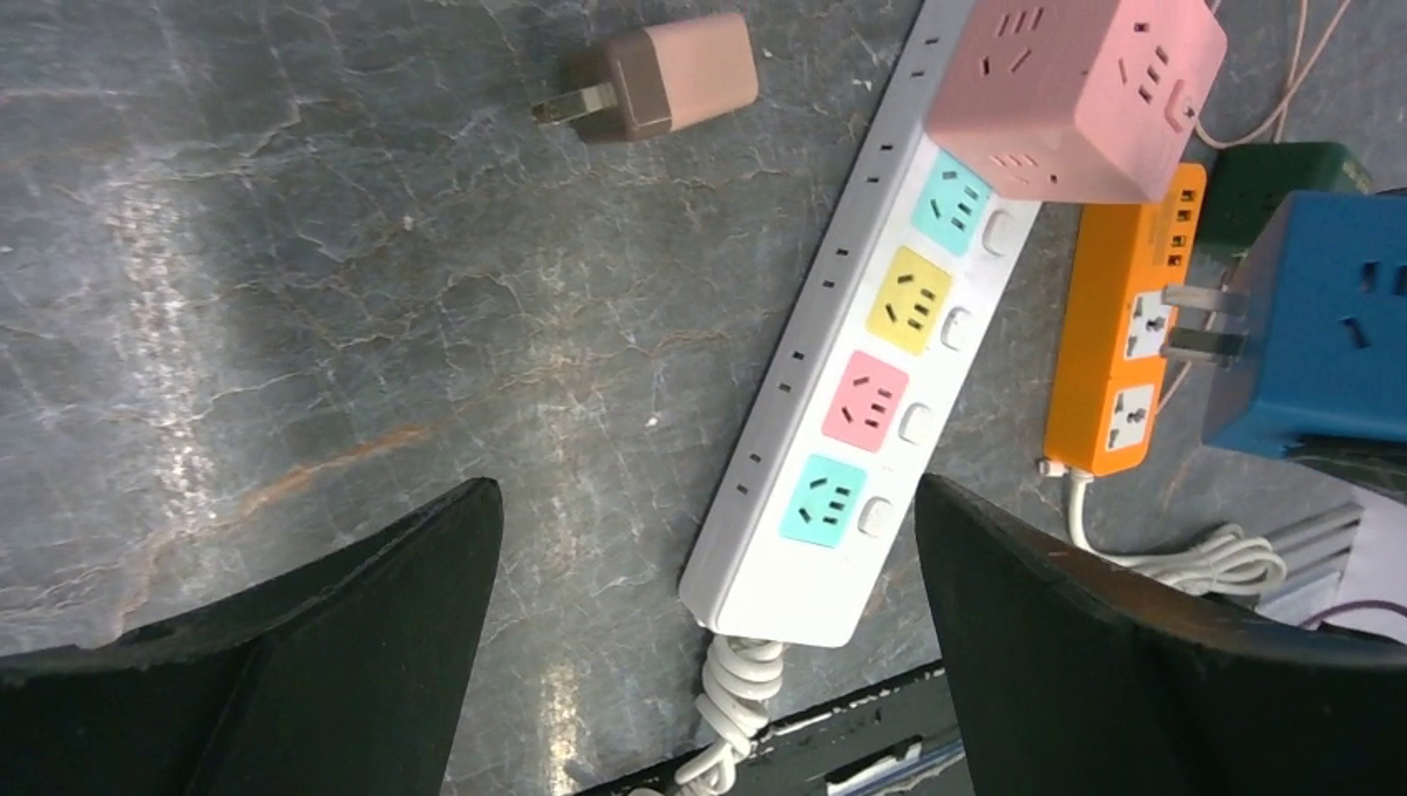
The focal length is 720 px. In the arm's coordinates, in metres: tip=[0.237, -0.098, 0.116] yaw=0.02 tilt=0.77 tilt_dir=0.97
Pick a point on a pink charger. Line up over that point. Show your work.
Pink charger: pixel (1077, 82)
Spot straight below the gripper: (548, 377)
Offset right in the picture ≈ 0.135 m
Offset up in the picture ≈ 0.089 m
Picture right, in the arm's axes = (cos(yaw), sin(yaw)) = (cos(0.02), sin(0.02)) = (1.000, 0.020)
Picture up, in the arm's axes = (-sin(yaw), cos(yaw)) = (-0.020, 1.000)
Move = offset right × picture right + offset up × picture up = 0.135 × (1.000, 0.020) + 0.089 × (-0.020, 1.000) = (0.133, 0.092) m
New position = tip + move = (0.237, -0.098) + (0.133, 0.092) = (0.370, -0.006) m
Length of the move = √(0.133² + 0.092²) = 0.162 m
Lined up already (within 0.02 m)? 0.162 ≥ 0.02, so no
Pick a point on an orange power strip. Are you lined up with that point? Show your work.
Orange power strip: pixel (1135, 236)
Spot straight below the gripper: (548, 377)
Offset right in the picture ≈ 0.276 m
Offset up in the picture ≈ 0.038 m
Picture right, in the arm's axes = (cos(yaw), sin(yaw)) = (cos(0.02), sin(0.02)) = (1.000, 0.020)
Picture up, in the arm's axes = (-sin(yaw), cos(yaw)) = (-0.020, 1.000)
Move = offset right × picture right + offset up × picture up = 0.276 × (1.000, 0.020) + 0.038 × (-0.020, 1.000) = (0.275, 0.044) m
New position = tip + move = (0.237, -0.098) + (0.275, 0.044) = (0.512, -0.054) m
Length of the move = √(0.275² + 0.044²) = 0.278 m
Lined up (within 0.02 m)? 0.278 ≥ 0.02, so no
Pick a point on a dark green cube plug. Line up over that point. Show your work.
Dark green cube plug: pixel (1263, 169)
Spot straight below the gripper: (548, 377)
Offset right in the picture ≈ 0.389 m
Offset up in the picture ≈ 0.070 m
Picture right, in the arm's axes = (cos(yaw), sin(yaw)) = (cos(0.02), sin(0.02)) = (1.000, 0.020)
Picture up, in the arm's axes = (-sin(yaw), cos(yaw)) = (-0.020, 1.000)
Move = offset right × picture right + offset up × picture up = 0.389 × (1.000, 0.020) + 0.070 × (-0.020, 1.000) = (0.388, 0.078) m
New position = tip + move = (0.237, -0.098) + (0.388, 0.078) = (0.625, -0.020) m
Length of the move = √(0.388² + 0.078²) = 0.396 m
Lined up already (within 0.02 m)? 0.396 ≥ 0.02, so no
